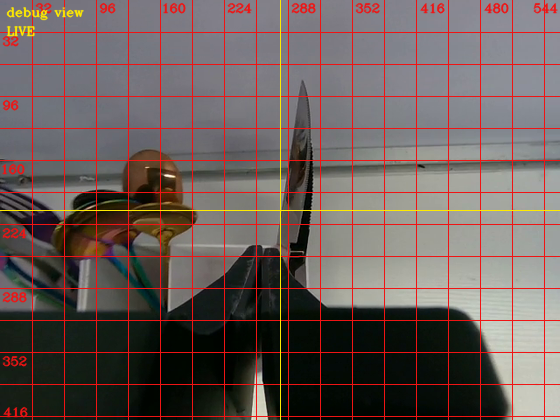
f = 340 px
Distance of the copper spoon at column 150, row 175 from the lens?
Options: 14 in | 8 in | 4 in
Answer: 8 in
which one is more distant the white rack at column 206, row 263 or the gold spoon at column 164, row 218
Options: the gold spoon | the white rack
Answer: the white rack
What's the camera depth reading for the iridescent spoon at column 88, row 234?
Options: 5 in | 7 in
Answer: 7 in
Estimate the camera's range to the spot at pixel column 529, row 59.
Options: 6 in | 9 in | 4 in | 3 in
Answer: 9 in
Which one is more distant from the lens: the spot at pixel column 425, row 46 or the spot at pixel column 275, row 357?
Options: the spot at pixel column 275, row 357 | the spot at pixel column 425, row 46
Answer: the spot at pixel column 425, row 46
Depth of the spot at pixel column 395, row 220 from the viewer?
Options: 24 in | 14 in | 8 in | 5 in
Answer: 14 in
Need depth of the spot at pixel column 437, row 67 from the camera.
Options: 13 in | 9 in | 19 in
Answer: 9 in
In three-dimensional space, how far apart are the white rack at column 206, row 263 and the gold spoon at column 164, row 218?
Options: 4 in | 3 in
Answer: 4 in
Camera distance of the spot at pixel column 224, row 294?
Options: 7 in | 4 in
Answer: 4 in
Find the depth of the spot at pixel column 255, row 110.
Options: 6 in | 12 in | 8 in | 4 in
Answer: 12 in
